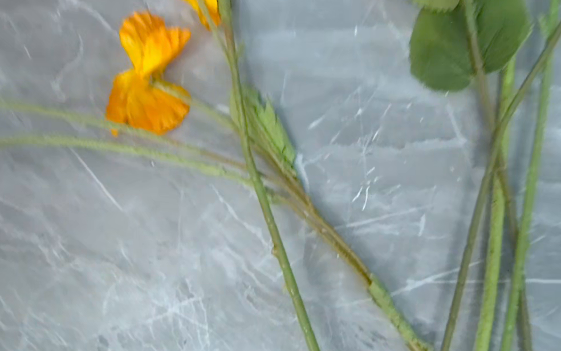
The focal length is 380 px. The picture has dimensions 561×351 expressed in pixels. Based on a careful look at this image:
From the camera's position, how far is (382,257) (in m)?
0.209

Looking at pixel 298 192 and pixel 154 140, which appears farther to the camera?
pixel 154 140

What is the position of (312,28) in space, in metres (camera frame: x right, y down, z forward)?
(0.023, -0.094, 0.258)

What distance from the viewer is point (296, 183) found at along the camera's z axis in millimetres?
224

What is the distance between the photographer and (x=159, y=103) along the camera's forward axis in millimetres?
256

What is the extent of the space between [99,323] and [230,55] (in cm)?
16.5

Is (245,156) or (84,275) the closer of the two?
(245,156)

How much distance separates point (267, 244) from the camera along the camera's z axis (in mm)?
224

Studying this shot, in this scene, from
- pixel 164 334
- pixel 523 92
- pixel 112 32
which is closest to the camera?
pixel 523 92

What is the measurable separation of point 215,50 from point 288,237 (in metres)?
0.132

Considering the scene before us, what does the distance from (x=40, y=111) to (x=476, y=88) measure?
28.8cm

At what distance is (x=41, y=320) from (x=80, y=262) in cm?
3.4

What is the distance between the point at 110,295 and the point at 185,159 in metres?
0.083

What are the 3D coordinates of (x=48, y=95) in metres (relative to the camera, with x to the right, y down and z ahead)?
(-0.157, -0.052, 0.286)

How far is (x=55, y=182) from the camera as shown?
0.265 metres

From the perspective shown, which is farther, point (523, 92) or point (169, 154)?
point (169, 154)

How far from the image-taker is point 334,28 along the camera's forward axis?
25.4 centimetres

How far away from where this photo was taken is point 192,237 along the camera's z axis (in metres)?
0.235

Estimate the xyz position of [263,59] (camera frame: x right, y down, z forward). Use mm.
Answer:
(-11, -73, 259)

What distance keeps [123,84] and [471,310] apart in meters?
0.238

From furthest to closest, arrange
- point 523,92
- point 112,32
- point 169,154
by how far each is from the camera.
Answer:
point 112,32 → point 169,154 → point 523,92

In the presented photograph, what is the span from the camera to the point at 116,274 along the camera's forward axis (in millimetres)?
239

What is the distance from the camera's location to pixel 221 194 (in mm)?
239
